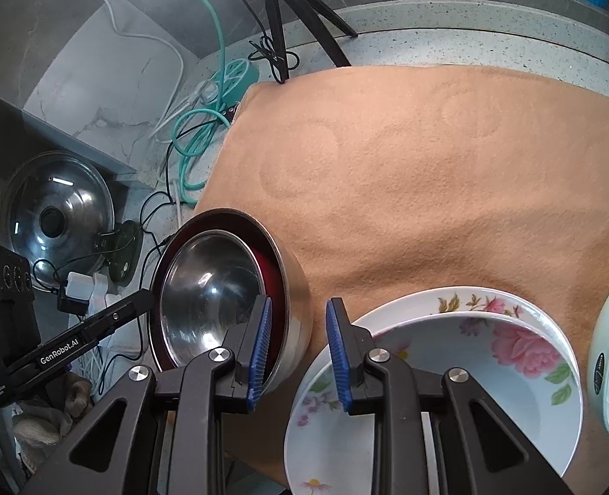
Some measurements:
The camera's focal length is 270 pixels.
Give me the range from the camera to point column 149, row 129. (in centimetres)

The camera is 41.7 cm from point column 149, row 129.

Between point column 170, row 288 and the nested steel bowls near column 212, row 291, how far is it, in centimetres?

Straight line: 3.8 cm.

Camera-to-nested steel bowls near column 212, row 291 range, in centimetres?

Maybe 19.9 cm.

Could you tell me how far apart point column 149, row 129 and point column 123, row 165 really are, in centimetres?

approx 8.6 cm

Tell me how far into the scene point column 170, row 288 sits, measured from the camera. (in centimetres)

Roughly 19.9 cm from the viewpoint.

Range to point column 366, row 336, in centimetres?

The camera is 9.4 cm from point column 366, row 336.

Point column 171, row 161 is how far from the camera, in centimetres?

That's 44.4 cm.

How far into the scene is point column 123, row 165, counting from the camera, in centimetres?

I'd say 40.5 cm.

